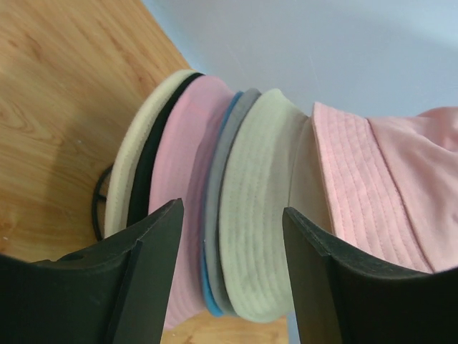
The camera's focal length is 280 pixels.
The axial distance from the jaws to the pink hat near [189, 136] is 3 inches.
Measured against the claw, the pink hat near [189, 136] lies left.
